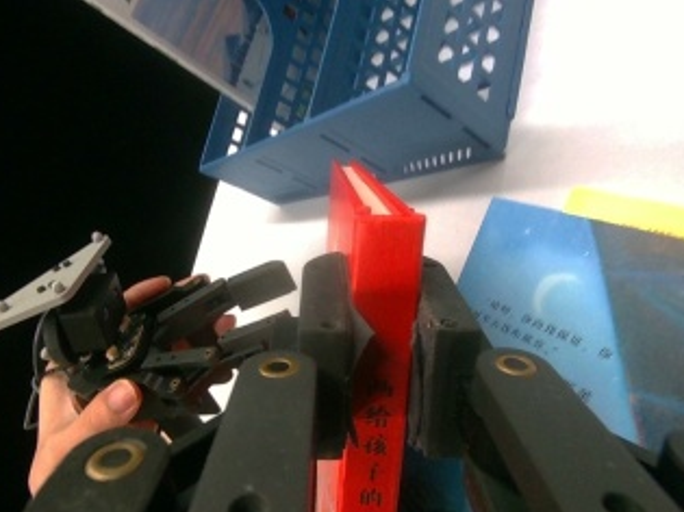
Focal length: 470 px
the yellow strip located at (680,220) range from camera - 19 centimetres.
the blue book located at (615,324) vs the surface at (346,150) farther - The surface at (346,150).
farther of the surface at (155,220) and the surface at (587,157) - The surface at (155,220).
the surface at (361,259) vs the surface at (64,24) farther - The surface at (64,24).
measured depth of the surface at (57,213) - 116 centimetres.
